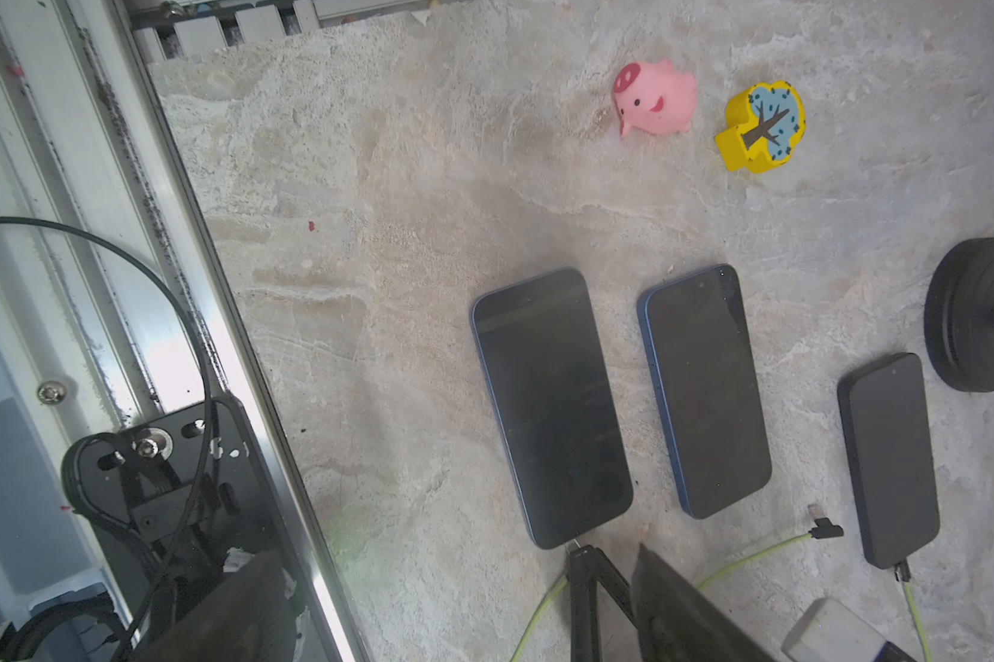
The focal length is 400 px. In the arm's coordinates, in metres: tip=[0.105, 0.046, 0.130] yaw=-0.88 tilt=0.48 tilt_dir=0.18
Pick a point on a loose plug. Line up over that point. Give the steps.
Loose plug: pixel (825, 528)
Going straight down, the gripper lands at: (402, 424)
Gap right in the picture ≈ 0.286 m
Gap up in the picture ≈ -0.084 m
Picture right, in the arm's axes = (cos(yaw), sin(yaw)) = (cos(-0.88), sin(-0.88)) = (0.637, -0.771)
Picture up, in the arm's axes = (-sin(yaw), cos(yaw)) = (0.771, 0.637)
Move = gap right × picture right + gap up × picture up = 0.286 × (0.637, -0.771) + (-0.084) × (0.771, 0.637) = (0.117, -0.274) m
Goal = tip + move = (0.105, 0.046) + (0.117, -0.274) = (0.222, -0.228) m
Distance to move = √(0.117² + (-0.274)²) = 0.298 m
Lined up before moving (within 0.02 m)? 0.298 ≥ 0.02, so no
